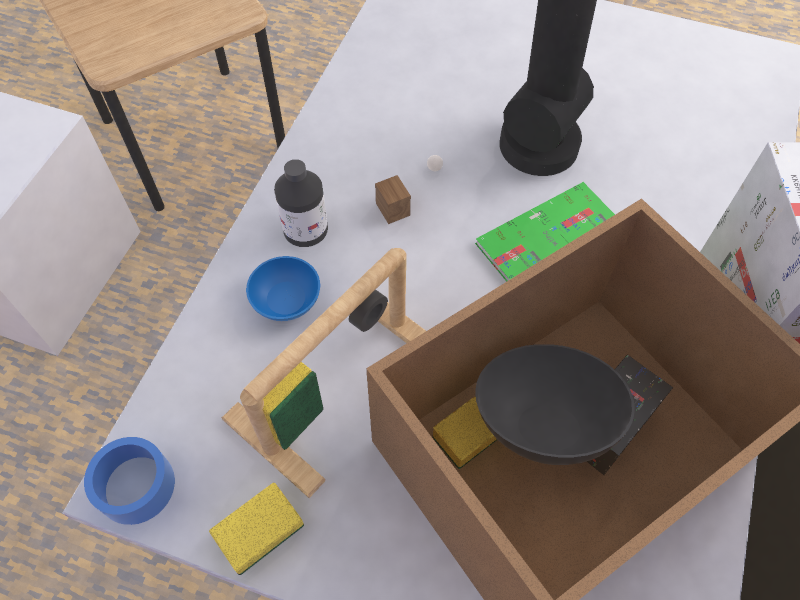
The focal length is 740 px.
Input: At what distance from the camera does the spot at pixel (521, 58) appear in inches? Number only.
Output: 52.9
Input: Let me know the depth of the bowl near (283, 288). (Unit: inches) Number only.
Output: 42.8
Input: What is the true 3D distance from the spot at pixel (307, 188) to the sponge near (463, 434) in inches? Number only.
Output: 15.8
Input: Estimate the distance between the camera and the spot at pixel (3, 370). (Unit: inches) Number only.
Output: 70.0
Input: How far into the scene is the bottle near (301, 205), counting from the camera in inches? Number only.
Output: 41.1
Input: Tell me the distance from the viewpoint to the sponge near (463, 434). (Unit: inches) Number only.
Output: 36.9
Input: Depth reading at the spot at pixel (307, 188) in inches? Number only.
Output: 41.0
